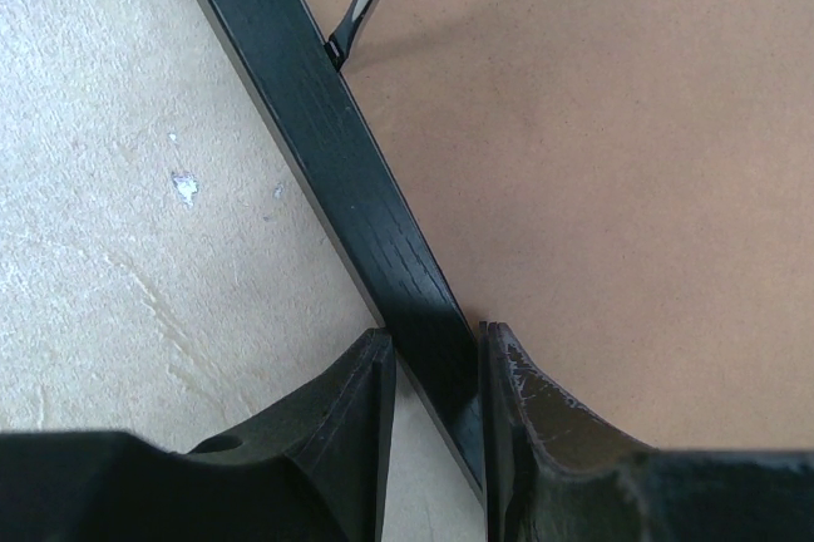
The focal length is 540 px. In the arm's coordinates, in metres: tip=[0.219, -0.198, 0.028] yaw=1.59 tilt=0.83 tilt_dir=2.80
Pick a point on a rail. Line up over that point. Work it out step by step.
Rail: pixel (344, 153)
Where the gripper would land: (440, 337)
Offset right in the picture ≈ -0.026 m
Offset up in the picture ≈ 0.049 m
Picture right, in the arm's axes = (cos(yaw), sin(yaw)) = (cos(1.59), sin(1.59)) = (-0.019, 1.000)
Picture up, in the arm's axes = (-sin(yaw), cos(yaw)) = (-1.000, -0.019)
Move = offset right × picture right + offset up × picture up = -0.026 × (-0.019, 1.000) + 0.049 × (-1.000, -0.019) = (-0.049, -0.027) m
New position = tip + move = (0.219, -0.198) + (-0.049, -0.027) = (0.170, -0.225) m
Distance to move = √((-0.049)² + (-0.027)²) = 0.056 m
Lined up before the move (within 0.02 m)? 0.056 ≥ 0.02, so no
